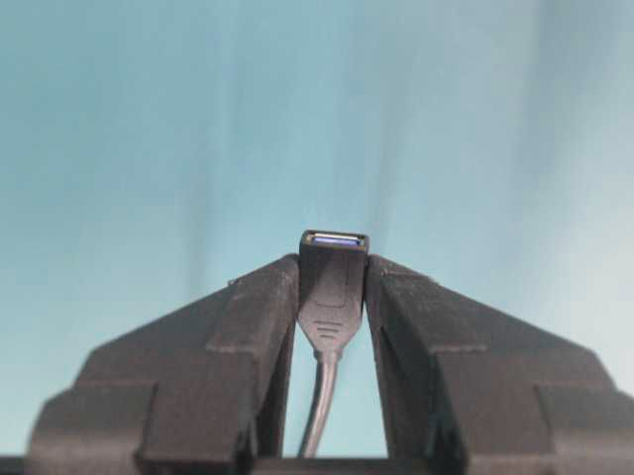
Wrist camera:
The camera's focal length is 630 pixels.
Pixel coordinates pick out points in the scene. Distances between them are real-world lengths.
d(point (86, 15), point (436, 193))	141 millimeters.
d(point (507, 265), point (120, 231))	150 millimeters.
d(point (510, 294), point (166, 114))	149 millimeters.
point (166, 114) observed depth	227 millimeters.
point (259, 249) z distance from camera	240 millimeters.
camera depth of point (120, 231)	236 millimeters.
